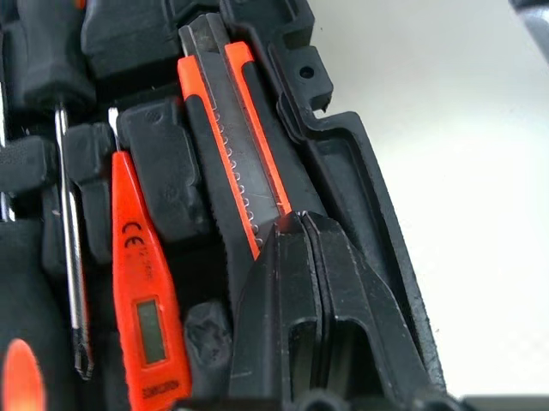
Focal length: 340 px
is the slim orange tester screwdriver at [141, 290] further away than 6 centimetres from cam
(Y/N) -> Y
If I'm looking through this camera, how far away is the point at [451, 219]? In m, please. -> 0.119 metres
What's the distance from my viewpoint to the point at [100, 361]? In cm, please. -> 10.3 centimetres
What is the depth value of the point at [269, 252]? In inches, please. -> 3.3 inches
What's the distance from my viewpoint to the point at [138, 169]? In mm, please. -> 112 millimetres
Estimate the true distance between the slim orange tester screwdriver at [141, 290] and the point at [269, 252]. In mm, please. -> 45 millimetres
